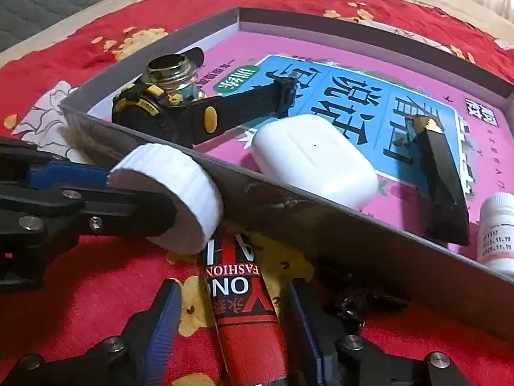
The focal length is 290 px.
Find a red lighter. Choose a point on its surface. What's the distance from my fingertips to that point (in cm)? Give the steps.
Where the fingertips would meet: pixel (238, 292), depth ≈ 12.9 cm
Red lighter: pixel (250, 313), depth ≈ 10.1 cm
Forward = object depth − fingertip depth = 10.1 − 12.9 = -2.8 cm
Right of the fingertips ≈ 0.4 cm
Down from the fingertips ≈ 0.0 cm
Straight-line distance = √(forward² + right² + down²) = √((-2.8)² + 0.4² + 0.0²) = 2.8 cm
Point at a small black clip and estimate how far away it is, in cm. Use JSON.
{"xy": [356, 299], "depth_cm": 10.2}
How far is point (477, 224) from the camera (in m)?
0.113
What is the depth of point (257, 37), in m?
0.264
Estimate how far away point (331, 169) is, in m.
0.112
